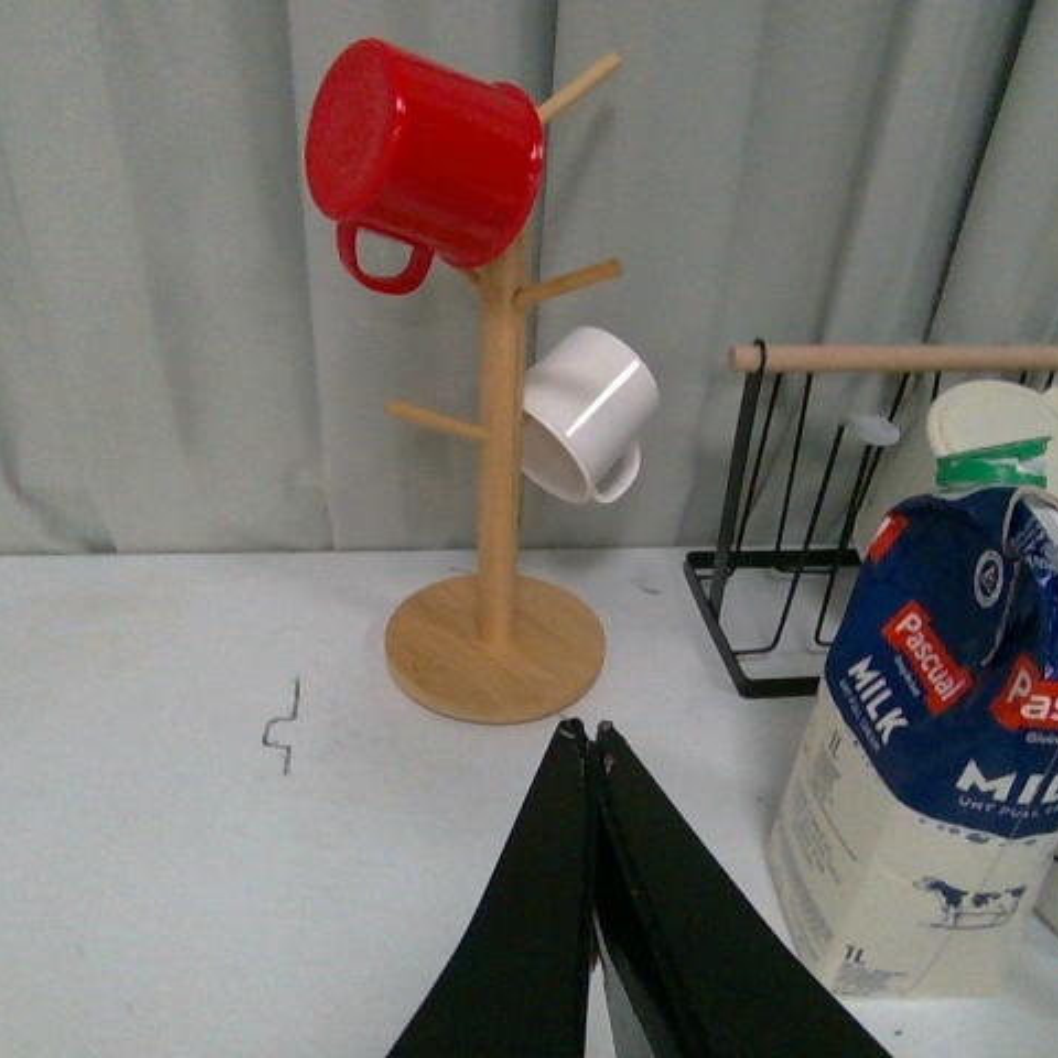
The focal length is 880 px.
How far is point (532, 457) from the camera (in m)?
0.479
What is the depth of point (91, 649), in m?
0.507
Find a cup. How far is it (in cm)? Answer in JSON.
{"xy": [424, 155], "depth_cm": 31.2}
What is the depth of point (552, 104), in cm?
37.3
